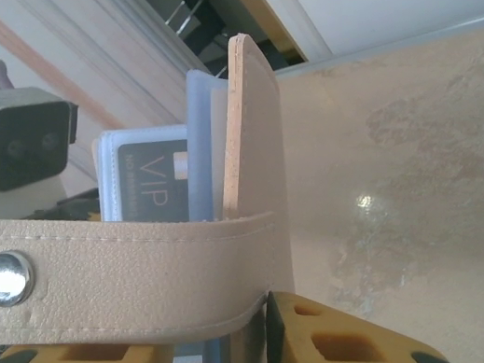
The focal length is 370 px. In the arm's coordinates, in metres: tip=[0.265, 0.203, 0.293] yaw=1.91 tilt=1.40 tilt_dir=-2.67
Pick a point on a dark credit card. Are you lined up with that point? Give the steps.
Dark credit card: at (146, 190)
Spot straight below the gripper: below the image
Gap right in the image ≈ -0.029 m
Gap up in the image ≈ 0.056 m
Image right, in the arm's axes = (cos(yaw), sin(yaw)) = (cos(1.91), sin(1.91)) = (-0.333, 0.943)
Image up, in the arm's axes = (-sin(yaw), cos(yaw)) = (-0.943, -0.333)
Move = gap right · image right + gap up · image up = -0.029 · (-0.333, 0.943) + 0.056 · (-0.943, -0.333) = (-0.043, -0.046) m
Goal = tip + move = (0.265, 0.203) + (-0.043, -0.046) = (0.222, 0.157) m
Distance to move = √((-0.043)² + (-0.046)²) = 0.063 m
Lined up (within 0.02 m)? 0.063 ≥ 0.02, so no
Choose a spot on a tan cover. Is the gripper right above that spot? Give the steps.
Tan cover: at (251, 143)
Spot straight below the gripper: below the image
Gap right in the image ≈ 0.023 m
Gap up in the image ≈ 0.035 m
Image right, in the arm's axes = (cos(yaw), sin(yaw)) = (cos(1.91), sin(1.91)) = (-0.333, 0.943)
Image up, in the arm's axes = (-sin(yaw), cos(yaw)) = (-0.943, -0.333)
Move = gap right · image right + gap up · image up = 0.023 · (-0.333, 0.943) + 0.035 · (-0.943, -0.333) = (-0.041, 0.010) m
Goal = tip + move = (0.265, 0.203) + (-0.041, 0.010) = (0.224, 0.213) m
Distance to move = √((-0.041)² + 0.010²) = 0.042 m
Lined up (within 0.02 m)? 0.042 ≥ 0.02, so no
